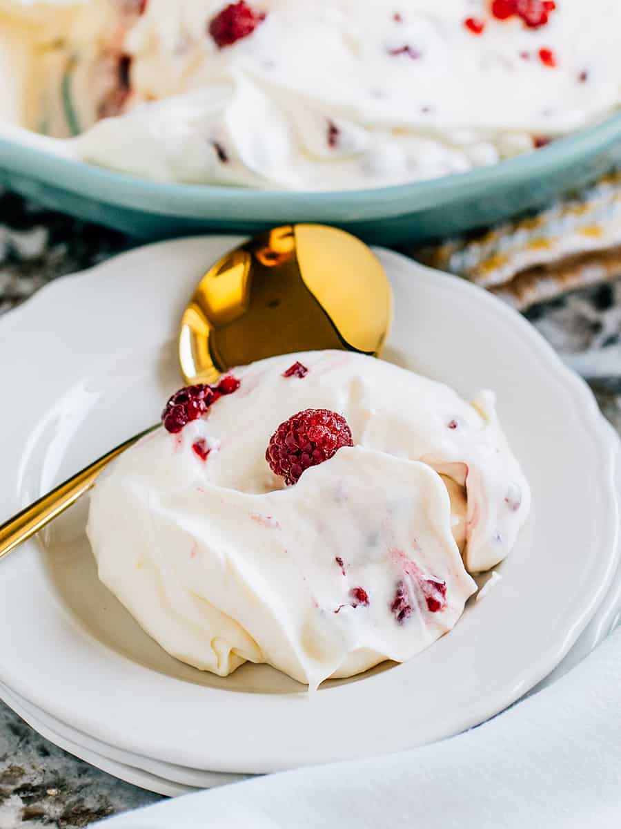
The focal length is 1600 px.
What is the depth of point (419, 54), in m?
0.481
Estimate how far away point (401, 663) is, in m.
0.356
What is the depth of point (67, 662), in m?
0.355
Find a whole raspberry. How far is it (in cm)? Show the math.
Pixel: (306, 442)
Opposite edges: (269, 464), (344, 418)
Size in the image = √((344 − 269)² + (464 − 418)²) = 88 px
True size ≈ 2.0 cm
Depth = focal length × true size ÷ size in the image = 1600 × 2.0 ÷ 88 = 36.4 cm
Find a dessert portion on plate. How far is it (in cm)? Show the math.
Pixel: (309, 517)
Opposite edges: (96, 553), (524, 480)
Size in the image = √((524 − 96)² + (553 − 480)²) = 434 px
True size ≈ 9.9 cm
Depth = focal length × true size ÷ size in the image = 1600 × 9.9 ÷ 434 = 36.5 cm
